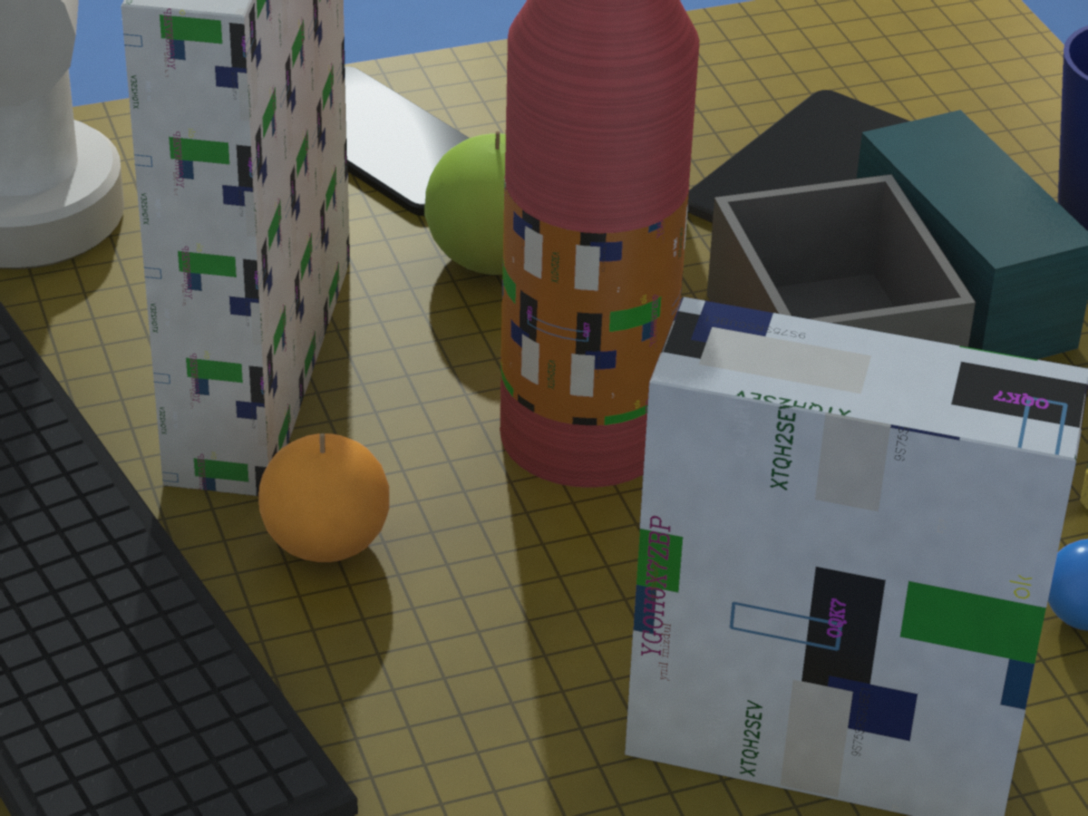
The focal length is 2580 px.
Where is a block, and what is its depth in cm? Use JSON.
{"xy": [990, 231], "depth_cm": 135.3}
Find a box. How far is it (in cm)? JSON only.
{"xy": [237, 219], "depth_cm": 117.5}
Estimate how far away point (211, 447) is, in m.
1.263
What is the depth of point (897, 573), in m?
1.043
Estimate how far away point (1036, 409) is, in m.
1.008
